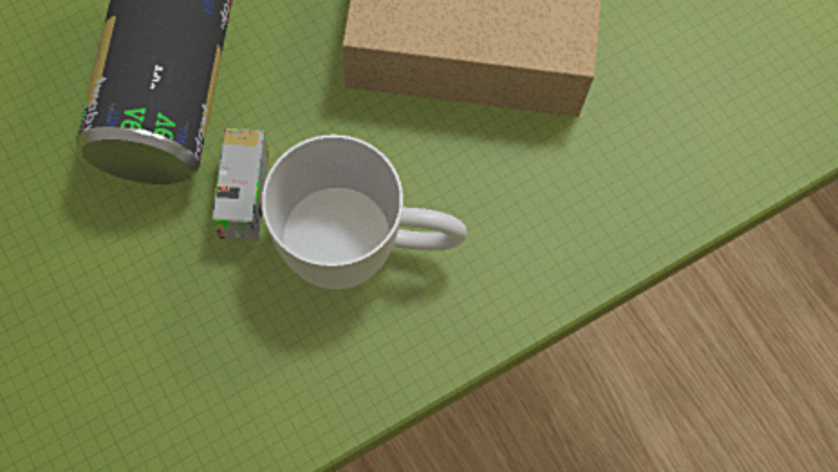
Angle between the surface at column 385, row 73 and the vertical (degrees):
0
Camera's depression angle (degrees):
70
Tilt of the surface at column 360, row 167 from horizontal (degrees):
85
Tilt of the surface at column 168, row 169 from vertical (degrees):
0
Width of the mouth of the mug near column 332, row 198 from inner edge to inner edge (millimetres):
68
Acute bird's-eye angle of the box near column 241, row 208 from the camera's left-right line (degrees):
86
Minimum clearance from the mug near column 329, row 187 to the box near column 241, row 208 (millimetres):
9
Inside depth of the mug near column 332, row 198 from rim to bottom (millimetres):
56
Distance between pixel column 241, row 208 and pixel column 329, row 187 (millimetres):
57
